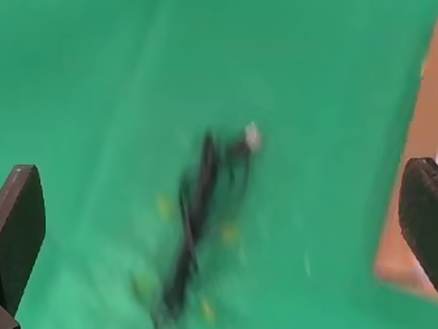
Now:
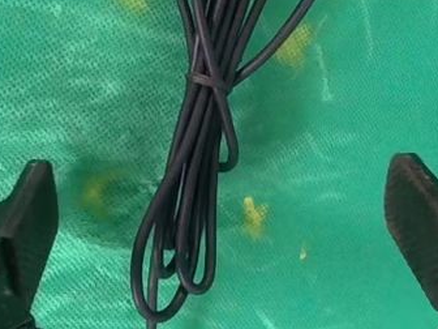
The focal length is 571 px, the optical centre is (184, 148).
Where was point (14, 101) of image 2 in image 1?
[113, 246]
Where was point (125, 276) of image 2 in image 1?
out of view
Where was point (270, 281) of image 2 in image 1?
out of view
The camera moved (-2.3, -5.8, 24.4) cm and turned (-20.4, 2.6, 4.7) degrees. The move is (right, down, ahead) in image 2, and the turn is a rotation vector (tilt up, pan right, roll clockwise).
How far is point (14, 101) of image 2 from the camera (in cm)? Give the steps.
Match in image 1: (113, 246)
Lens distortion: small
With the camera's turn undone = (113, 246) rotated by (20.4, -2.6, -4.7) degrees = (86, 47)
Disparity in x = 86 − 14 = 72 px
Pixels from centre = 86 − 184 = -98 px
Depth = (focal length × move right − pixels from centre × move ahead) ÷ disparity = (571 × (-2.3) − (-98) × 24.4) ÷ 72 = (-1313.3 − (-2391.2)) ÷ 72 = 1077.9 ÷ 72 = 15.0 cm
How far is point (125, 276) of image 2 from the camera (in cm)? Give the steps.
Match in image 1: out of view, so can't triangulate
Estimated depth ≈ 18.0 cm
